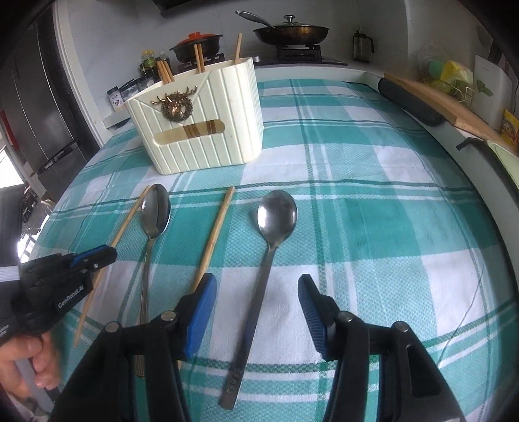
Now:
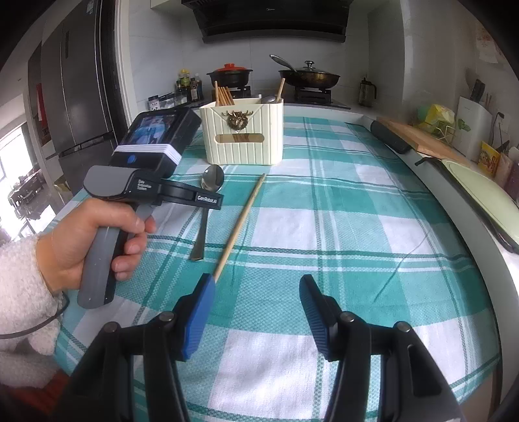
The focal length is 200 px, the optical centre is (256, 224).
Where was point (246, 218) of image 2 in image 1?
hidden
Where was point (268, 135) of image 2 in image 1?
[230, 119]
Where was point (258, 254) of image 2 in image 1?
[221, 373]
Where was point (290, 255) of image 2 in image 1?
[272, 376]
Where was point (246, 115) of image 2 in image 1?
[186, 96]
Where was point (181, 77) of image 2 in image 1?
[145, 59]
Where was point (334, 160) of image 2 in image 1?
[342, 142]
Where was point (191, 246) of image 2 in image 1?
hidden
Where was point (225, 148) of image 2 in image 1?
[172, 151]
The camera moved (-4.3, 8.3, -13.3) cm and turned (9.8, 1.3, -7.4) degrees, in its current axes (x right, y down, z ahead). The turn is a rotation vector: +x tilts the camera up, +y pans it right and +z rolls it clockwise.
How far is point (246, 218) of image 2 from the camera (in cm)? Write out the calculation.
Same point in image 1: hidden, so can't triangulate
Depth ~ 26.9 cm
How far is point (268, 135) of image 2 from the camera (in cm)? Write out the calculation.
Same point in image 1: (230, 119)
Lens distortion: too large to triangulate
Depth ~ 34.8 cm
